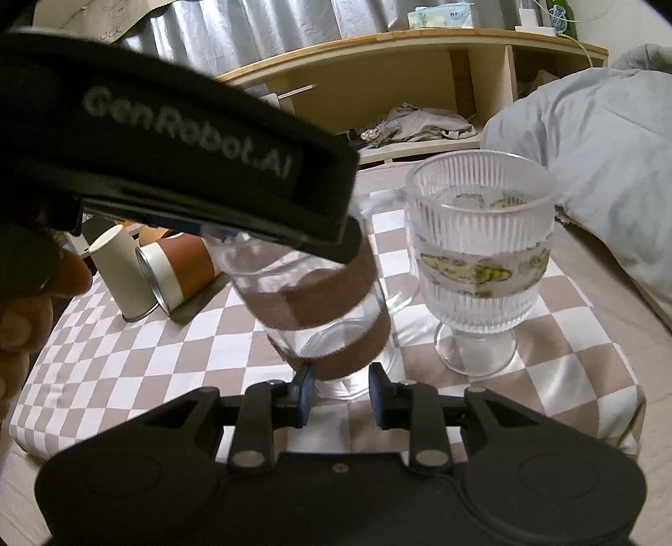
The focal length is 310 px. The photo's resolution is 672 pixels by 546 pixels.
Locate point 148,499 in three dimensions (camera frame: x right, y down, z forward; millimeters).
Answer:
(-34, 36, 37)

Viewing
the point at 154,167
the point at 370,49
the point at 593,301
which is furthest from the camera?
the point at 370,49

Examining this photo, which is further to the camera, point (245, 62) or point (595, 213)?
point (245, 62)

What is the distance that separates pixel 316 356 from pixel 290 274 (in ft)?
0.173

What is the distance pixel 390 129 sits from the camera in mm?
699

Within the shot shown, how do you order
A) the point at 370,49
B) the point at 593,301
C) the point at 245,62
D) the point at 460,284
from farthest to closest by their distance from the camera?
the point at 245,62 → the point at 370,49 → the point at 593,301 → the point at 460,284

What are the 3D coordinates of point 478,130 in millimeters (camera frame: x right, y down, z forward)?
(367, -438, 712)

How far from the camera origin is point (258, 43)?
719 mm

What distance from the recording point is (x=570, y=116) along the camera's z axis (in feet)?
1.116

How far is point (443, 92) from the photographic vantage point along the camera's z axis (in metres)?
0.773

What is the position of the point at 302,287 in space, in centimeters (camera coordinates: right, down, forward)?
(-1.6, -0.2, 12.8)

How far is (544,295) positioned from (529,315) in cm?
2.8

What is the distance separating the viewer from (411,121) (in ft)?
2.254

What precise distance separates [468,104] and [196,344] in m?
0.972

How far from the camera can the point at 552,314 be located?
0.199m

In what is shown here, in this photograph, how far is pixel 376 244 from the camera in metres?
0.316

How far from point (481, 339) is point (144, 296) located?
1.195 feet

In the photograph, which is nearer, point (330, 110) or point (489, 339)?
point (489, 339)

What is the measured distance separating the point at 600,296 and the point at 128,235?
58.7 centimetres

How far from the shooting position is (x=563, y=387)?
0.157 metres

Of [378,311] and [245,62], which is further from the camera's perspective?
[245,62]

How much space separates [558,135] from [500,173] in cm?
39.3

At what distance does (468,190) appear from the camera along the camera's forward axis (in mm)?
166
